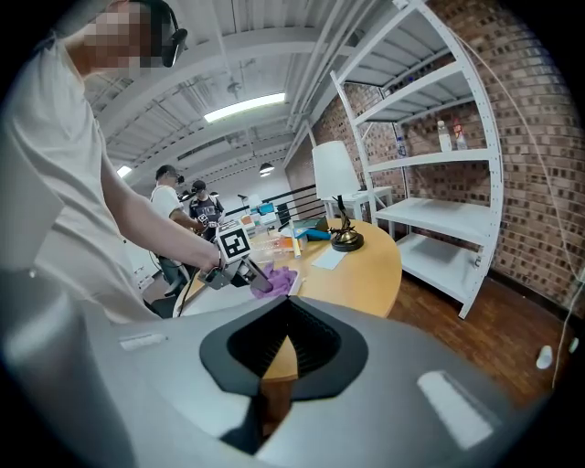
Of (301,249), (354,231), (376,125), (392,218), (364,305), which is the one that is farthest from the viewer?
(376,125)

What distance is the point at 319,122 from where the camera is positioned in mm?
2502

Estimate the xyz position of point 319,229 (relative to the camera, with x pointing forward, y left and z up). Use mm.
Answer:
(654, -135, -2)

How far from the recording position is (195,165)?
3.52 meters

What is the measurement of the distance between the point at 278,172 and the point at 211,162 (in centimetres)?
245.4

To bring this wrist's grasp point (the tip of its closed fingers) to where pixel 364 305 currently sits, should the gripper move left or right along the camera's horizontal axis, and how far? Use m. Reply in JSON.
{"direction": "right", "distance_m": 0.165}

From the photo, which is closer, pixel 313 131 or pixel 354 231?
pixel 354 231

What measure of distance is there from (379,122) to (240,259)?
1.59 metres

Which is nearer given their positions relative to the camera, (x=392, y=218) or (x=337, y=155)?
(x=337, y=155)

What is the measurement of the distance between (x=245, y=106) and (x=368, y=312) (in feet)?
8.08

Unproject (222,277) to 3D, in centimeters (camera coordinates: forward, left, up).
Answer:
(28.4, 15.5, -10.9)

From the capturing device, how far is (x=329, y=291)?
335 millimetres

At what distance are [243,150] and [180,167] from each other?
1960 mm

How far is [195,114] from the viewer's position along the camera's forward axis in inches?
68.60

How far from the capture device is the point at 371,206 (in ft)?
3.85

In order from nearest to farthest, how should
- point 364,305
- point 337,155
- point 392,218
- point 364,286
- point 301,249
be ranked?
point 364,305 < point 364,286 < point 337,155 < point 301,249 < point 392,218

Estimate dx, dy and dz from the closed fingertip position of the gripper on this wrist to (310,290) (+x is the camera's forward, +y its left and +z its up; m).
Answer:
(0.253, -0.059, -0.114)

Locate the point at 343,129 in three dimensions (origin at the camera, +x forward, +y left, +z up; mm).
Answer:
(1960, -879, 1696)

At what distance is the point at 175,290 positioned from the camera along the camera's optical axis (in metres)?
0.71

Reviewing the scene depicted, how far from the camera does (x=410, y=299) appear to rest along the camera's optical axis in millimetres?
832

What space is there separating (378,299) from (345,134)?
2.55 metres

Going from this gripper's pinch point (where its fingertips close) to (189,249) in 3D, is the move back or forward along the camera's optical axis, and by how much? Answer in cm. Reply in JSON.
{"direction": "forward", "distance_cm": 14.2}

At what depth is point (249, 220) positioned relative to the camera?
1838 millimetres

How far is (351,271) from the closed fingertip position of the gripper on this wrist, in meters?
0.33

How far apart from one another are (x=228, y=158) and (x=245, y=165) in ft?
3.58

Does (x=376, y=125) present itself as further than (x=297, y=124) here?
No

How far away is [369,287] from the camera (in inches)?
11.73
